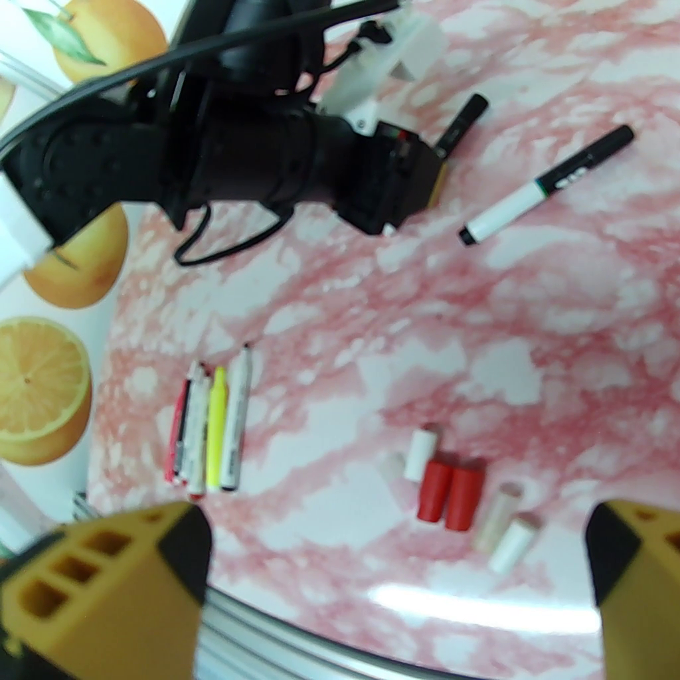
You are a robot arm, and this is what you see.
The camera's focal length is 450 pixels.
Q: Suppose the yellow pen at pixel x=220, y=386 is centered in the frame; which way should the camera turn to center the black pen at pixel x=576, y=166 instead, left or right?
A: Right
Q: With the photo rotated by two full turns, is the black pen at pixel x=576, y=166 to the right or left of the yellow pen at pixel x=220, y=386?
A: Right
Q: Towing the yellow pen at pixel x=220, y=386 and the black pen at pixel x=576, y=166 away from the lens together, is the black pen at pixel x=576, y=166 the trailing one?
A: Yes
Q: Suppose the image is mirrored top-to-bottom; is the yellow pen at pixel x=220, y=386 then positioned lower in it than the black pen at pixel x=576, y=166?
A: No
